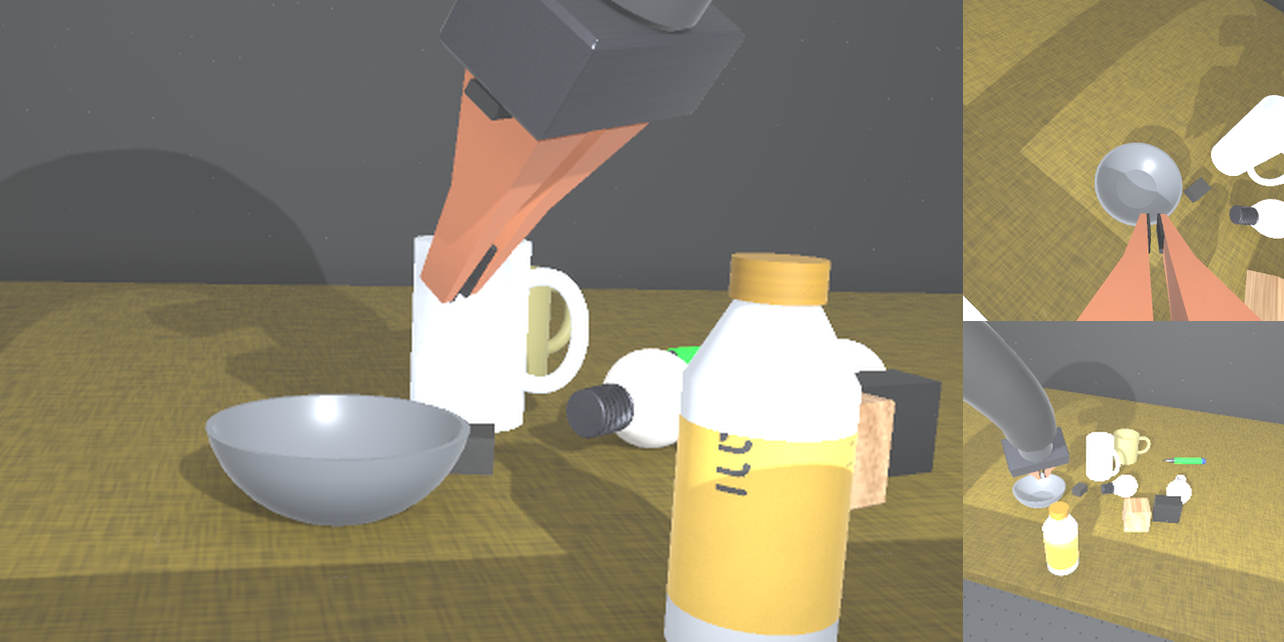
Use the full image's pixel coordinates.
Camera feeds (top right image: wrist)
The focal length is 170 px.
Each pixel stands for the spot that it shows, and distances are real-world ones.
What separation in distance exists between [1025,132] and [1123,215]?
0.196 m

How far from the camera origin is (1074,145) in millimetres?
271

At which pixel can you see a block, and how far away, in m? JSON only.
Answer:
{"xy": [1197, 189], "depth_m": 0.224}

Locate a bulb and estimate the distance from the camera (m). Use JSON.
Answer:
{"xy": [1267, 218], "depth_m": 0.183}

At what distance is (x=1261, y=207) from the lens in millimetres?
194

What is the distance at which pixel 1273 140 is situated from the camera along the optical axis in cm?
17.1

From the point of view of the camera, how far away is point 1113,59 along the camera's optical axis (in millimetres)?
364

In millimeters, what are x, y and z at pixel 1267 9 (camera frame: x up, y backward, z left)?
(459, -514, -448)

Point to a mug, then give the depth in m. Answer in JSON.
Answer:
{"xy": [1262, 140], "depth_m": 0.180}

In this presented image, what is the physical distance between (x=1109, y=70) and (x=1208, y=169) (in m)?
0.263

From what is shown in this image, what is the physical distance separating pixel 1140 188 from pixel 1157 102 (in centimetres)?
17.5

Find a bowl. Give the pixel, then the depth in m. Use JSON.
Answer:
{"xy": [1137, 183], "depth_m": 0.241}

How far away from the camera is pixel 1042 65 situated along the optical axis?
1.124 feet

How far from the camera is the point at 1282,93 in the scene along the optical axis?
35.4cm

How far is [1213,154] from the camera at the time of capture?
26.7cm

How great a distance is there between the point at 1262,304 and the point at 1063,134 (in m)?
0.344

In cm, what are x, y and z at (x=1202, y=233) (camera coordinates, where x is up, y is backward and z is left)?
(-10.6, -21.3, -11.5)

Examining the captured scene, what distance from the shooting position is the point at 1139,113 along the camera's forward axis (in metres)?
0.305
